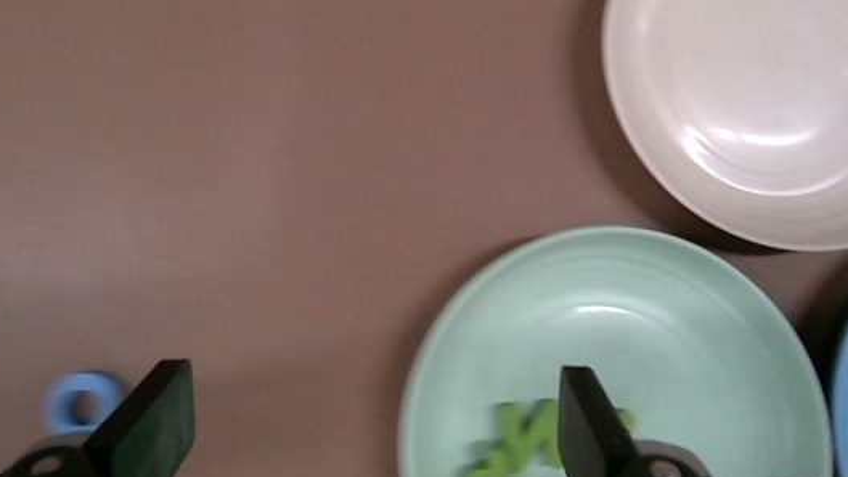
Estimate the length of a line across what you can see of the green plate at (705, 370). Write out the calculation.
Actual size ≈ 18.8 cm
Edge pixels: (401, 407), (799, 343)
Apparent size = sqrt((799 - 401)^2 + (407 - 343)^2) = 403 px
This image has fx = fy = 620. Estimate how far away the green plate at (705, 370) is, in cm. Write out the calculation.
Distance from the camera = focal length * actual size / apparent size = 620 * 18.8 / 403 = 28.9 cm
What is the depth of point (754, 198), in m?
0.316
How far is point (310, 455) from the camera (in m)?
0.295
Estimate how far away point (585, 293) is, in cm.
30.5
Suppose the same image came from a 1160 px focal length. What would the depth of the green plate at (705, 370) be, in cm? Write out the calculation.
Distance from the camera = focal length * actual size / apparent size = 1160 * 18.8 / 403 = 54.1 cm
